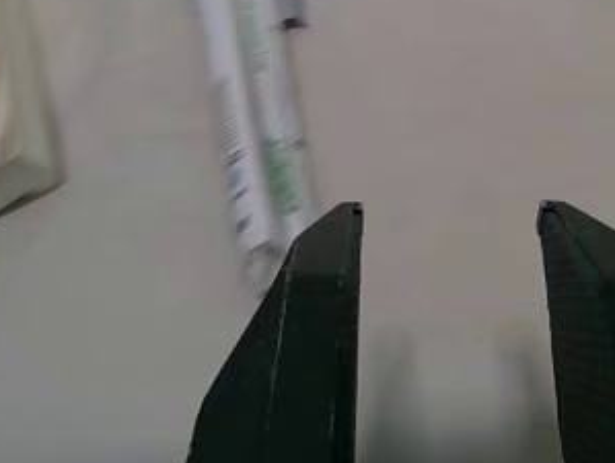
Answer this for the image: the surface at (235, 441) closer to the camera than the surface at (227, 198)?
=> Yep.
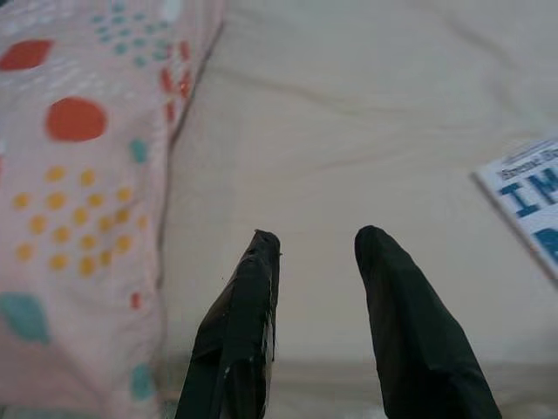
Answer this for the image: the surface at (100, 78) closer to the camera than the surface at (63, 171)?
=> Nope.
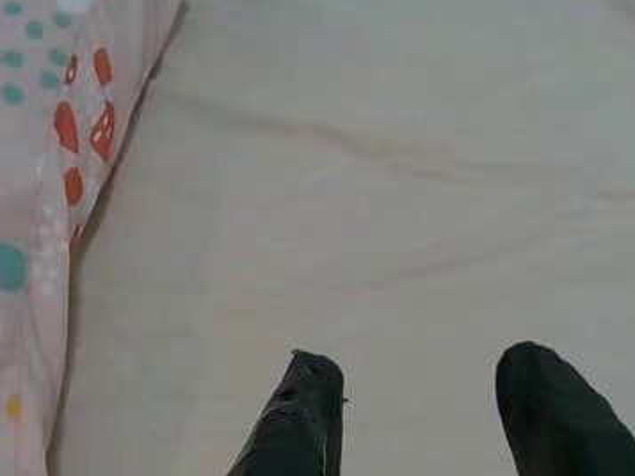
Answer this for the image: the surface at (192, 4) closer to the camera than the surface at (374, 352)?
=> Nope.
